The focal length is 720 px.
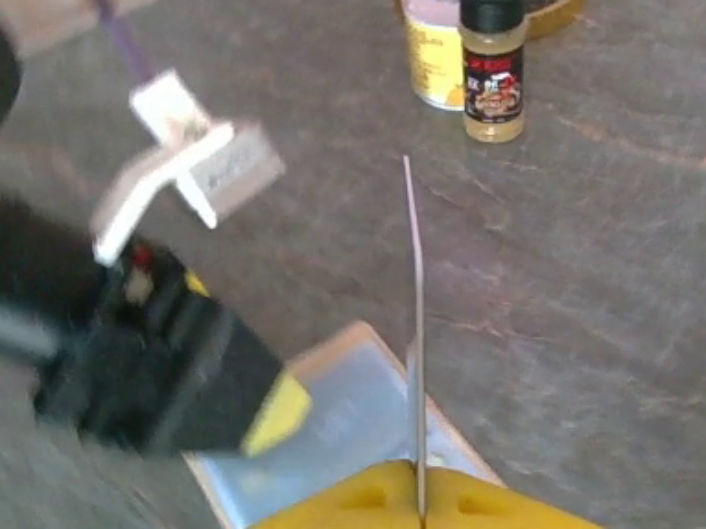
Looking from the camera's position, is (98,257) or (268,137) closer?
(98,257)

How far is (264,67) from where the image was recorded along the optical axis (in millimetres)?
537

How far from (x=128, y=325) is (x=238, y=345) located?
1.54 inches

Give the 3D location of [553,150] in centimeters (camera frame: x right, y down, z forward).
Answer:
(12.5, -7.1, 43.5)

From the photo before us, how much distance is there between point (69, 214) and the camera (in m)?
0.463

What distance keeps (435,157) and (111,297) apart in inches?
9.50

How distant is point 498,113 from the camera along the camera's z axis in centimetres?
42.9

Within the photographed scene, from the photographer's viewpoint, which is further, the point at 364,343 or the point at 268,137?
the point at 268,137

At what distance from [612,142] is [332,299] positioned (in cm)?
20.0

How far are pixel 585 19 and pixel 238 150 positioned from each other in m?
0.349

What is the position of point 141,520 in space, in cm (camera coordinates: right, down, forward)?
(-9.1, 11.1, 32.9)

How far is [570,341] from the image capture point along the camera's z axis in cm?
34.8

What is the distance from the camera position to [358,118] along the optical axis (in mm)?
482

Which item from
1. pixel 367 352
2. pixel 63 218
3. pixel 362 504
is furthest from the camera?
pixel 63 218

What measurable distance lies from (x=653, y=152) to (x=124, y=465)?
1.108 feet

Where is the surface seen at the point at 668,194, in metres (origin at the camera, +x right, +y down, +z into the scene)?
(0.182, -0.040, 0.398)

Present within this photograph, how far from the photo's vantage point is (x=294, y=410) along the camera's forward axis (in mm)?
298

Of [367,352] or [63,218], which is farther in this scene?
[63,218]

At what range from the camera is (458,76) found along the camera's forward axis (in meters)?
0.449

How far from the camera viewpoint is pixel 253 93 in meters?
0.518

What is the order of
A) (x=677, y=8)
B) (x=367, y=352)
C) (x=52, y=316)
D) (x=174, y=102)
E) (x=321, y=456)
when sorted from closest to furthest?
1. (x=52, y=316)
2. (x=174, y=102)
3. (x=321, y=456)
4. (x=367, y=352)
5. (x=677, y=8)

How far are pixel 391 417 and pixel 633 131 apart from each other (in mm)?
245

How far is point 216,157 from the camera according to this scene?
0.922ft
